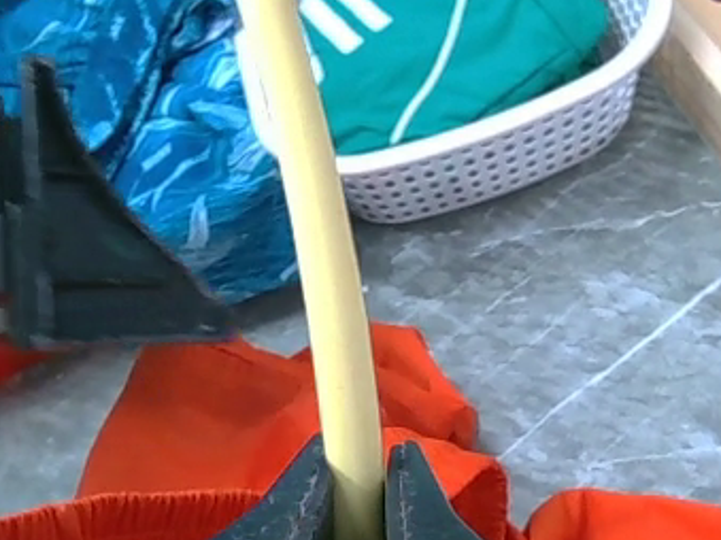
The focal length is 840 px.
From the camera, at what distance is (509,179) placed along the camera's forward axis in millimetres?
495

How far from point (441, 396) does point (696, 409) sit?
0.431 feet

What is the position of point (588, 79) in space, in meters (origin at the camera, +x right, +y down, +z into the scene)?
(0.116, -0.096, 0.431)

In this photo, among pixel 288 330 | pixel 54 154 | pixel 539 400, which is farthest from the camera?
pixel 288 330

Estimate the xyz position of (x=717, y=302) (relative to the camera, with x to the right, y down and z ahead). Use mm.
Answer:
(190, 17, 437)

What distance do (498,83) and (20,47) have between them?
0.307 m

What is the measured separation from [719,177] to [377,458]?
1.377 ft

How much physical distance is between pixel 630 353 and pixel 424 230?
15.2cm

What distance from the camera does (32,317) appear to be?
292 mm

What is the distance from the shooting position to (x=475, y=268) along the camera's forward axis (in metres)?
0.497

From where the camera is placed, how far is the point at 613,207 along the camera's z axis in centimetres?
49.1

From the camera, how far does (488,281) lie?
0.489 m

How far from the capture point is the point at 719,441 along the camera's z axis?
396mm

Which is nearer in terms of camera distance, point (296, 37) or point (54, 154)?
point (296, 37)

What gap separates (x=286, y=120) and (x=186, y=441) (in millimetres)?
293

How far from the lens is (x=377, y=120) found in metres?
0.519

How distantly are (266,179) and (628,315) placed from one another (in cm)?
21.3

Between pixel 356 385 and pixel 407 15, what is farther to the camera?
pixel 407 15

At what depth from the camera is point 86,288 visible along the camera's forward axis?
31.0cm

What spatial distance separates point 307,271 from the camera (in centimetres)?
12.6

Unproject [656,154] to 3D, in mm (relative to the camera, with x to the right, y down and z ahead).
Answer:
(178, -69, 503)

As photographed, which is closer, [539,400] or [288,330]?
[539,400]

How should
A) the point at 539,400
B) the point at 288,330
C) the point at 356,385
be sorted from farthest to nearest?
the point at 288,330
the point at 539,400
the point at 356,385
